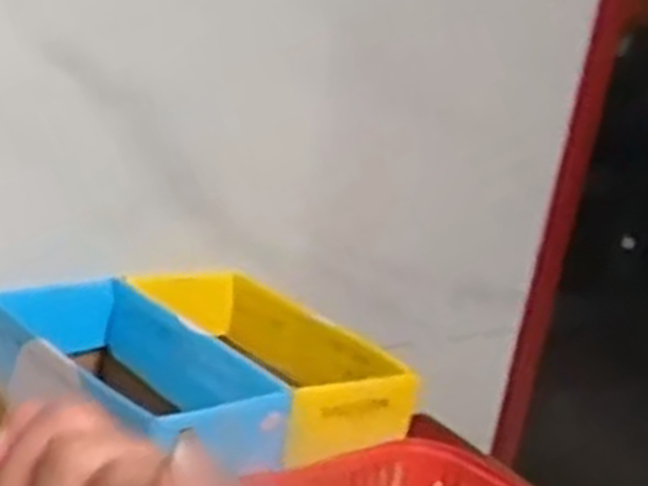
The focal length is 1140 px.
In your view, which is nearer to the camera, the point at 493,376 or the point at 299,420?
the point at 299,420

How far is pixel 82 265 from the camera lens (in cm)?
86.9

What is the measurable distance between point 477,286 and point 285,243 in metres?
0.25

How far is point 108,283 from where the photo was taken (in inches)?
34.16

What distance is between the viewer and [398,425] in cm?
79.4

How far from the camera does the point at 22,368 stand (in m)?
0.75

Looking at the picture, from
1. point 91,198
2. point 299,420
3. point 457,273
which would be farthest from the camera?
point 457,273

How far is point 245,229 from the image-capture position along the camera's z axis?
116.8 cm

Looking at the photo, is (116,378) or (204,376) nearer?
(204,376)

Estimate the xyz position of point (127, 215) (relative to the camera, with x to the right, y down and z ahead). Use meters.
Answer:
(-0.155, -0.022, 0.898)

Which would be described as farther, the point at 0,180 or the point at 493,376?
the point at 493,376

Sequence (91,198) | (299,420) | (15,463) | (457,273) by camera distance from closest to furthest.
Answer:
(15,463), (299,420), (91,198), (457,273)

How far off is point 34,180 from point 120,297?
114 millimetres

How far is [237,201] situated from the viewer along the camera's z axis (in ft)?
3.66

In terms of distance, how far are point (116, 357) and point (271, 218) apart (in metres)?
0.34

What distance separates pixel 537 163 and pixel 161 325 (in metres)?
0.59

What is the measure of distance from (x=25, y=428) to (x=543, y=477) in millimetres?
1975

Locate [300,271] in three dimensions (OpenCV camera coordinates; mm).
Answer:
(-25, 30, 1210)

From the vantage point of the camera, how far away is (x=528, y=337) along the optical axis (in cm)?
138.9

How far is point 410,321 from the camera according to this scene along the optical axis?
126.6 cm

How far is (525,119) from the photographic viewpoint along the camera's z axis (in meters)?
1.26

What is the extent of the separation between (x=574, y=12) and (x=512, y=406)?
45.7 centimetres

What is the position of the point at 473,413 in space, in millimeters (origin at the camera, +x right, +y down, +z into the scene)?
(171, 199, 1354)
